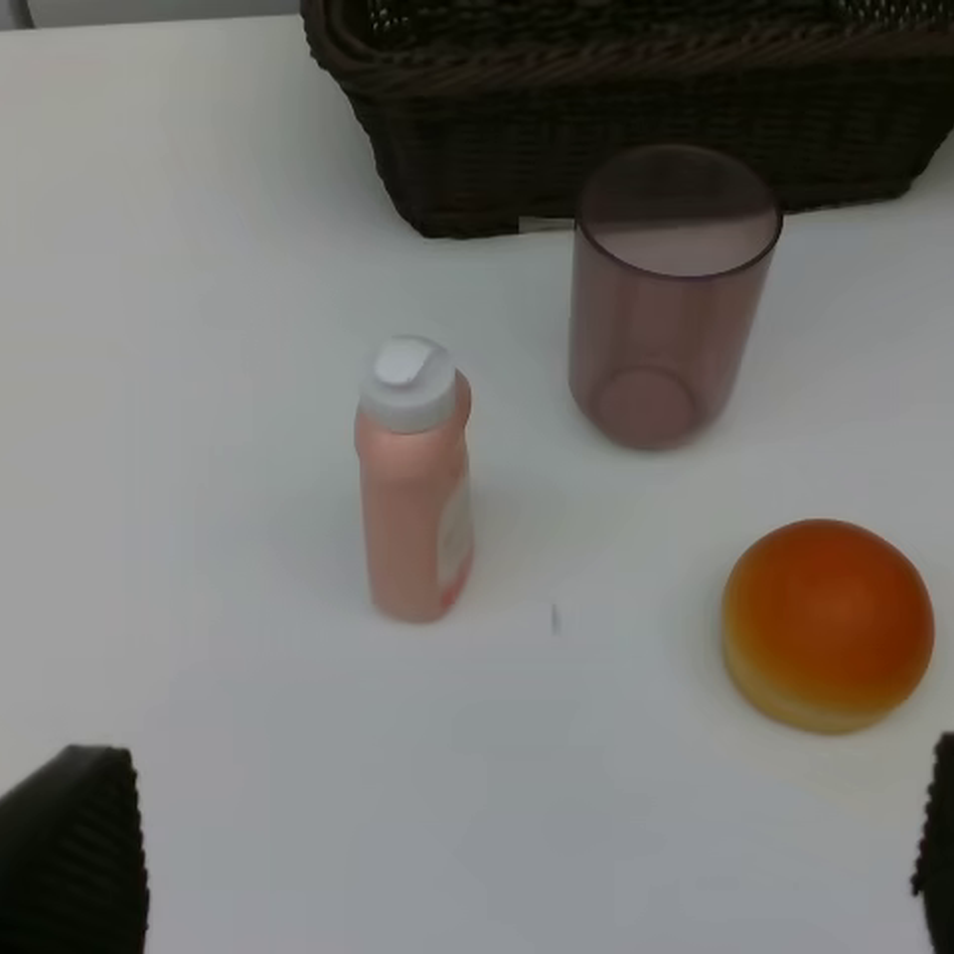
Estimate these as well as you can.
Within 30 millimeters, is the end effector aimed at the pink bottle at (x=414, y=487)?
no
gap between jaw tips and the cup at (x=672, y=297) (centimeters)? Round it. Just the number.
28
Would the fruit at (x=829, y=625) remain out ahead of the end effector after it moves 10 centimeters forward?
yes
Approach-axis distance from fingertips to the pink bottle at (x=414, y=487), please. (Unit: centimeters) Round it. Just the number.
22
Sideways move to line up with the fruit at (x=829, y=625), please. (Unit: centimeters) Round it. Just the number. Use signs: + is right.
+10
